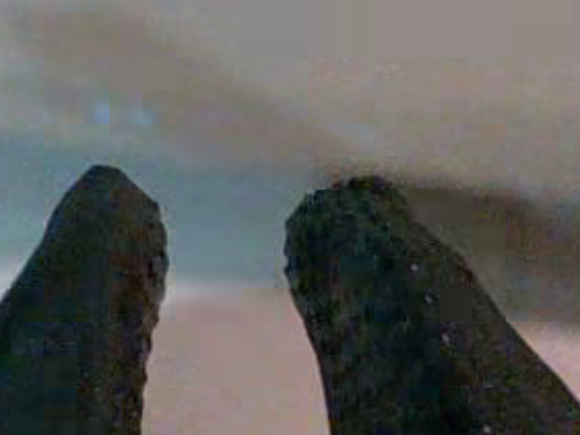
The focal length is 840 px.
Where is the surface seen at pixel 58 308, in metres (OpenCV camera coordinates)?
(-0.020, 0.008, 0.070)

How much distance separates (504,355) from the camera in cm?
7.3

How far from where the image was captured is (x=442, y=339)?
2.86 inches

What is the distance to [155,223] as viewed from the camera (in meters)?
0.093

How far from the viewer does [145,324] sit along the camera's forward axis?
8.5 cm

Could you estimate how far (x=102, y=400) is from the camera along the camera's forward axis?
0.065m

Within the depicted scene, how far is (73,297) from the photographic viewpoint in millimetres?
71

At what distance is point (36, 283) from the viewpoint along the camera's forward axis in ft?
0.245

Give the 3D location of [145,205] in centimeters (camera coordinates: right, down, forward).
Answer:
(-1.6, -0.1, 9.1)

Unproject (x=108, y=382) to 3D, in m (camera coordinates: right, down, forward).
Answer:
(-0.015, 0.013, 0.067)

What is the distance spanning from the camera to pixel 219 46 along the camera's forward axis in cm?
34.4

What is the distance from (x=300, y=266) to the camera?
0.341 feet
